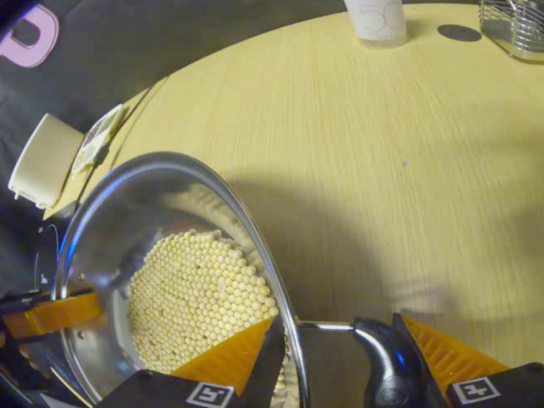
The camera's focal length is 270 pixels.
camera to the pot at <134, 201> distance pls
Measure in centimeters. approx. 20.8 centimeters
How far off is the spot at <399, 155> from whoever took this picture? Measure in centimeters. approx. 17.1 centimeters
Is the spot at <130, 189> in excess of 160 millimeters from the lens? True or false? true
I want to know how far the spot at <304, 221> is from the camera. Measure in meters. approx. 0.185 meters
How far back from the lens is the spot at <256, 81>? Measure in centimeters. approx. 29.4 centimeters
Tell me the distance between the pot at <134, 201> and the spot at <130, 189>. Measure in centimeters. approx. 1.5 centimeters
